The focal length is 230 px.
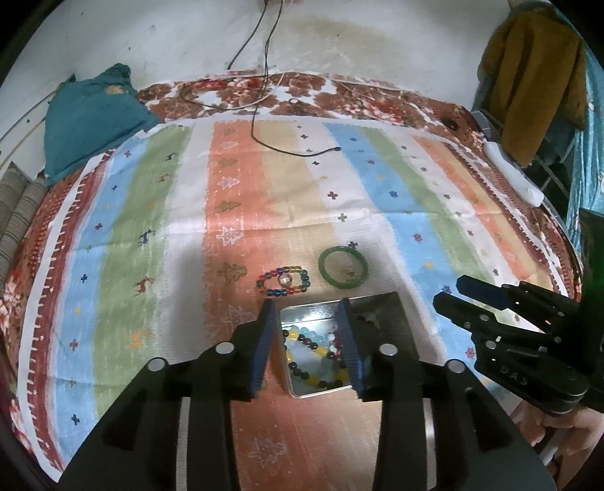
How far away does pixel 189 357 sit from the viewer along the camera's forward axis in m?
0.223

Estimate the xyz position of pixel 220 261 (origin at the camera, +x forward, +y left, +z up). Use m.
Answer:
(0.308, 0.119, -0.017)

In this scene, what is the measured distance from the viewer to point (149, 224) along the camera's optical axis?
319 millimetres

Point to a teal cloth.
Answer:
(91, 121)

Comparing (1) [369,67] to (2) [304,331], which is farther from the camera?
(1) [369,67]

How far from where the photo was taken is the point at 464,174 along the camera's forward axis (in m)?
0.627

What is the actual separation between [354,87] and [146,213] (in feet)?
2.909

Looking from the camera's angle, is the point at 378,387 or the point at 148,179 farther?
the point at 148,179

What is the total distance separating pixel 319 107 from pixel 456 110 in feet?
2.508

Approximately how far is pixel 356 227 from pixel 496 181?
798 millimetres

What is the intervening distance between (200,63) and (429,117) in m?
1.004

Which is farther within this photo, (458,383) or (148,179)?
(148,179)

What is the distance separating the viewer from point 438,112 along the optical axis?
0.847 m

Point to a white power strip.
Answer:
[513,178]

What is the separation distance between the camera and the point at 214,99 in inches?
24.16

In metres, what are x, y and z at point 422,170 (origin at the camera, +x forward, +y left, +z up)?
(0.563, -0.325, 0.220)

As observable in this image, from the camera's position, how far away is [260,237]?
13.66 inches

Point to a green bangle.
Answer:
(342, 285)

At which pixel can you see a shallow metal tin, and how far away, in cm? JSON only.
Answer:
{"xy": [317, 394], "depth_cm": 18.1}

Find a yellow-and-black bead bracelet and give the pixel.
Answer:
(321,351)

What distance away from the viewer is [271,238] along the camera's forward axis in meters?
0.351

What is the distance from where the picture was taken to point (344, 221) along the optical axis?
0.391m

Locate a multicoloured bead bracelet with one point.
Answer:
[280,292]
